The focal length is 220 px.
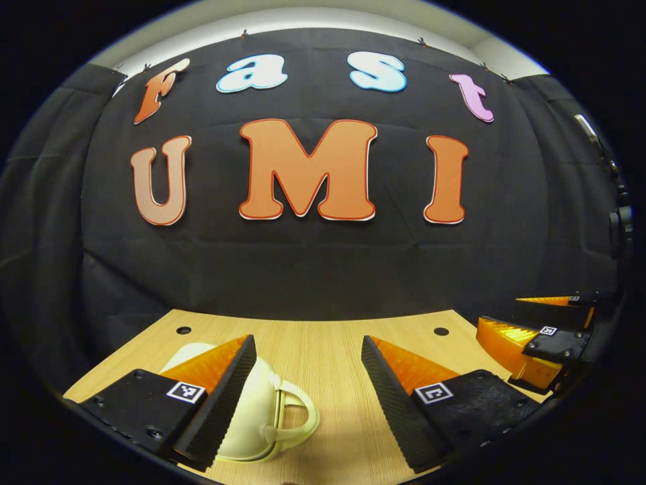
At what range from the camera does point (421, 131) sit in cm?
49.3

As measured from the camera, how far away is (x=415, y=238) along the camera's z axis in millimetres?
591

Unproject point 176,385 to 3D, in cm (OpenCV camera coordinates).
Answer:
(-6.2, 7.1, 5.6)

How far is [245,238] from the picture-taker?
0.594 metres

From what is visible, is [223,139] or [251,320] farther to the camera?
[251,320]

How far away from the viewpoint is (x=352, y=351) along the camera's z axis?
0.600 m

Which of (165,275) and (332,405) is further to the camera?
(165,275)

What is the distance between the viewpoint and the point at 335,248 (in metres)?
0.611

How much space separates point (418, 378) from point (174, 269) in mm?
792

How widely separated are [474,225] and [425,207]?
213mm

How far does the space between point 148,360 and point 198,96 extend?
3.187 ft

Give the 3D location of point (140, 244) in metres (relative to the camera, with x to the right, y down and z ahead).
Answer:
(-0.682, 0.006, 0.597)

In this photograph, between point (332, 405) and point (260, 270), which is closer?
point (332, 405)

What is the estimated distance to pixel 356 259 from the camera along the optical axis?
62.1 centimetres

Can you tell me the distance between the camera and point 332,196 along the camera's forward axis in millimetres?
544

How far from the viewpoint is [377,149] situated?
0.514 meters

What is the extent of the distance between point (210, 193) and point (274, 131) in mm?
271

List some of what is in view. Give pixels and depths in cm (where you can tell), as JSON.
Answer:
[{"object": "wooden table", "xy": [324, 343], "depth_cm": 64.0}, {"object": "small cream suitcase", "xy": [257, 421]}]
